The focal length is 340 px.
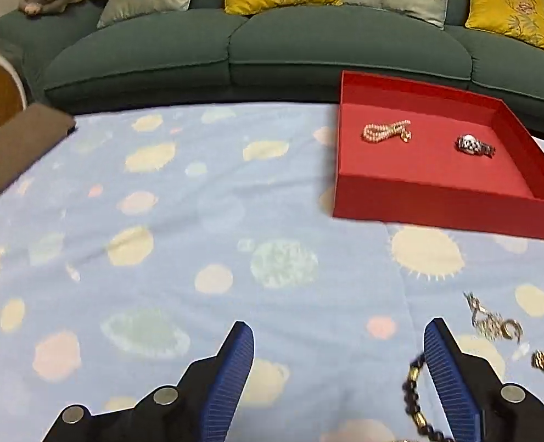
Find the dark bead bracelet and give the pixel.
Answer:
(414,405)

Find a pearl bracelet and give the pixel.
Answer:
(388, 131)

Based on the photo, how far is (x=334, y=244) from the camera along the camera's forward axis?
270mm

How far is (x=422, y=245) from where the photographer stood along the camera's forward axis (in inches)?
10.38

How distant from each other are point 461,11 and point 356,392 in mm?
1456

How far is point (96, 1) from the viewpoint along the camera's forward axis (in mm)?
1086

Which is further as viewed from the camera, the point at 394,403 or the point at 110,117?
the point at 110,117

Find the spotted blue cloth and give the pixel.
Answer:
[146, 258]

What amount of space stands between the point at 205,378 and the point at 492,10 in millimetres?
1486

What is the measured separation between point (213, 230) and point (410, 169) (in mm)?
213

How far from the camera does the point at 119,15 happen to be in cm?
108.7

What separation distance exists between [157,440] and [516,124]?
479 millimetres

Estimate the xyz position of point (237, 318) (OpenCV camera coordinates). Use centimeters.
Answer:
(-2.5, 6.6, 22.8)

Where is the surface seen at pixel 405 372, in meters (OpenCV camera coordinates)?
(0.082, 0.097, 0.189)

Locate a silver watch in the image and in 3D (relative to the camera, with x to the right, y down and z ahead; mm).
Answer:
(474,144), at (245, -100, 359)

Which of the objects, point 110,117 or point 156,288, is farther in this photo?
point 110,117

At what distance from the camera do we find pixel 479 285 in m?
0.230

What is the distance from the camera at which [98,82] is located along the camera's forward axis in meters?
0.923

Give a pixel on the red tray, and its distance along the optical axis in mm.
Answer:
[448, 203], 255 mm

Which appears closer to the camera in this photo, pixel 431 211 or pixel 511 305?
pixel 511 305

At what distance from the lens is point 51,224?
1.004 ft

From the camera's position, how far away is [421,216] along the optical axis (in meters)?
0.270
